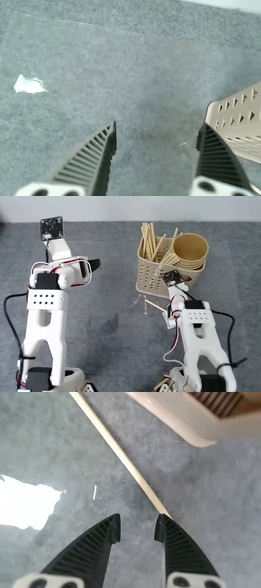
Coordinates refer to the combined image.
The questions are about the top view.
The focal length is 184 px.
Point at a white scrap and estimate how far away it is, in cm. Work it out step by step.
Location: (28, 84)
Edges: (15, 83), (43, 84)
Apparent size = sqrt((43 - 15)^2 + (84 - 83)^2) = 28 px
Real size: about 4.0 cm
Distance from the camera = focal length * real size / apparent size = 184 * 4.0 / 28 = 26.3 cm
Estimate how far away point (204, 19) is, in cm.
35.6
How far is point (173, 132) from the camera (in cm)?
28.0
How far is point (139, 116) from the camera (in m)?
0.28
